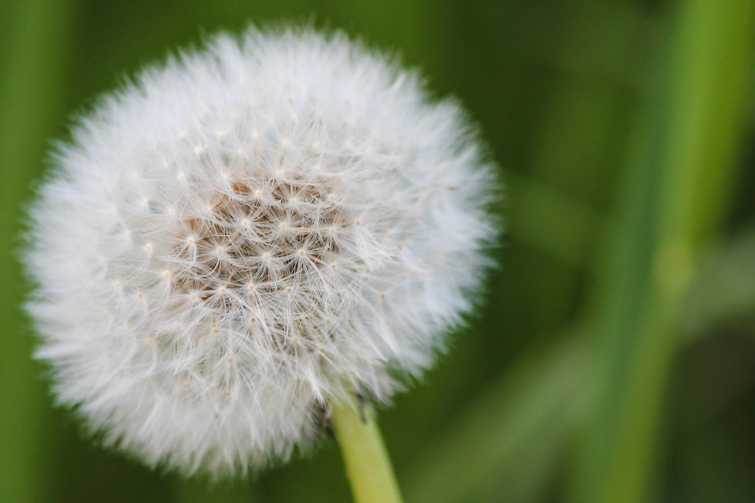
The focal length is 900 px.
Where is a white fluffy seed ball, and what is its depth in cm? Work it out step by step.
Pixel: (252, 248)
Edges: (56, 384), (456, 105)
Size in pixels = √((456 - 56)² + (384 - 105)²) = 488 px
Physical size ≈ 4.4 cm
Depth = focal length · physical size / size in pixels = 900 · 4.4 / 488 = 8.1 cm
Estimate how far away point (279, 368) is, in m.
0.079
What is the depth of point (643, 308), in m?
0.081
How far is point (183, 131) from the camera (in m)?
0.082
